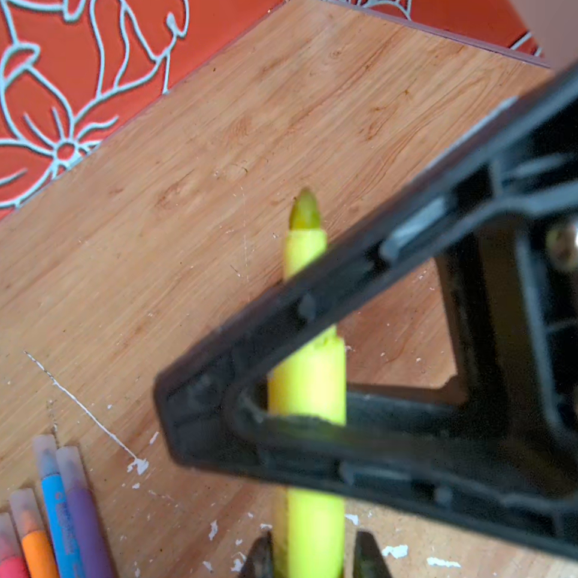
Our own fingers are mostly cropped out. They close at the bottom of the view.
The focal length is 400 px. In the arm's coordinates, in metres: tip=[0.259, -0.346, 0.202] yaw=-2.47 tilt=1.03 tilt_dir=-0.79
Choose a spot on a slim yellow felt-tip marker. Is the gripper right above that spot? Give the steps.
Slim yellow felt-tip marker: at (309, 378)
Going straight down, the gripper lands at: (302, 559)
Offset right in the picture: about 0.008 m
Offset up in the picture: about 0.027 m
Picture right, in the arm's axes = (cos(yaw), sin(yaw)) = (cos(-2.47), sin(-2.47)) = (-0.783, -0.622)
Picture up, in the arm's axes = (-sin(yaw), cos(yaw)) = (0.622, -0.783)
Move = offset right * picture right + offset up * picture up = 0.008 * (-0.783, -0.622) + 0.027 * (0.622, -0.783) = (0.011, -0.026) m
Goal = tip + move = (0.259, -0.346) + (0.011, -0.026) = (0.270, -0.372) m
Distance to move = sqrt(0.011^2 + (-0.026)^2) = 0.028 m
Lined up (within 0.02 m)? 0.028 >= 0.02, so no
